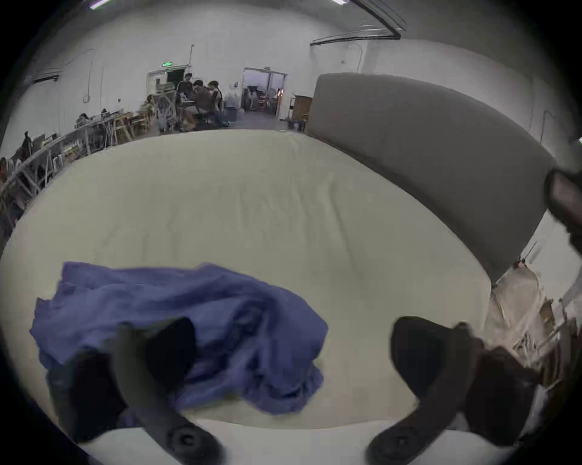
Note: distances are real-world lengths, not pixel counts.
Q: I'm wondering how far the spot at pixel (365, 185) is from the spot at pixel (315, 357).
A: 593 mm
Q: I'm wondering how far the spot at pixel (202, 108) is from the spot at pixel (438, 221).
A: 4355 mm
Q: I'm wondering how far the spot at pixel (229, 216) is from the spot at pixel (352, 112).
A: 912 mm
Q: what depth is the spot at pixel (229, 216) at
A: 320 mm
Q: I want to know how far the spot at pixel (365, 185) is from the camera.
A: 593 mm
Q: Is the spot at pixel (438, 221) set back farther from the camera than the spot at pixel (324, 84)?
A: no
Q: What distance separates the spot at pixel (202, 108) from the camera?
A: 2818 mm
